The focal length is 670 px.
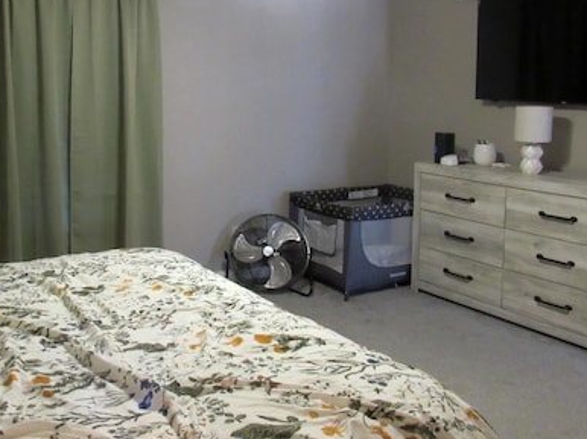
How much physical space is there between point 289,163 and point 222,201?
601 millimetres

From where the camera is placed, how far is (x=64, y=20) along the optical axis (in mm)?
3693

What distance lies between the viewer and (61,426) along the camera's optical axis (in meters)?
1.36

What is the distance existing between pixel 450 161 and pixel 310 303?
126 centimetres

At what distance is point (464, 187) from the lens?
4162mm

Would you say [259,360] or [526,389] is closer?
[259,360]

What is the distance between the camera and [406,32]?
5.07 m

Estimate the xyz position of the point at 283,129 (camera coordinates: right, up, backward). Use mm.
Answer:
(-71, 638, -4766)

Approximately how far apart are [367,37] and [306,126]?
0.86m

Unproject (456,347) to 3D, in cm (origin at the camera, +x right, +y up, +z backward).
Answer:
(84, -65, -367)

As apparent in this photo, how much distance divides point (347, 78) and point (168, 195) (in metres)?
1.68

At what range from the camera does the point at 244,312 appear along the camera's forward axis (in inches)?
81.9

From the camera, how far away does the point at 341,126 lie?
5.06 m

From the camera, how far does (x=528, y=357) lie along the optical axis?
3.56 metres

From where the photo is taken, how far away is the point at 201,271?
2539mm

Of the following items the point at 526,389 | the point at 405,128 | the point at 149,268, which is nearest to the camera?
the point at 149,268

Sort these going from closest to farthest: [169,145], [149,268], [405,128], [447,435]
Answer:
[447,435]
[149,268]
[169,145]
[405,128]

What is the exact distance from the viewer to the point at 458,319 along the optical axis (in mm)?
4068

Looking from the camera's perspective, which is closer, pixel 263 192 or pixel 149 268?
pixel 149 268

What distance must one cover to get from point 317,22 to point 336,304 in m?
2.01

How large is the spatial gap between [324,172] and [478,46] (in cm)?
138

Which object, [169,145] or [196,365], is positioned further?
[169,145]

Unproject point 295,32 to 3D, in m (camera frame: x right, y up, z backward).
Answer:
(0.02, 1.32, -4.69)
